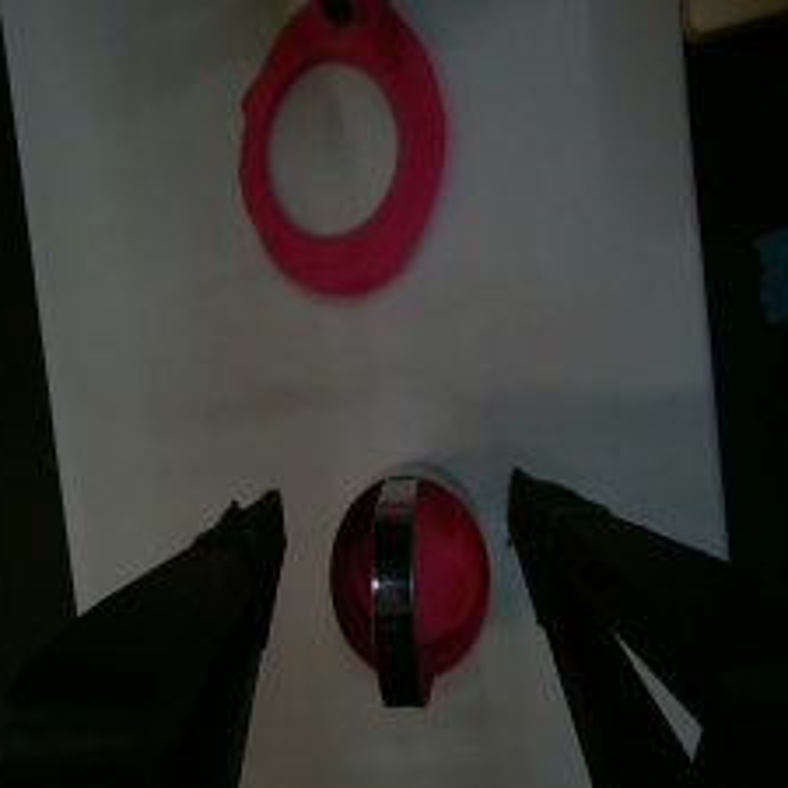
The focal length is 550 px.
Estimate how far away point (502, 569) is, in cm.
20.8
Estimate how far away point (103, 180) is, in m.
0.229
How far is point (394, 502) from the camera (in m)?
0.164
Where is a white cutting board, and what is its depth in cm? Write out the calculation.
Pixel: (551, 320)
Opposite edges: (56, 424), (708, 369)
Span in pixels = sqrt((708 - 56)**2 + (424 - 369)**2) = 654 px
Real span ~ 26.1 cm
Distance = focal length * real span / span in pixels = 550 * 26.1 / 654 = 21.9 cm
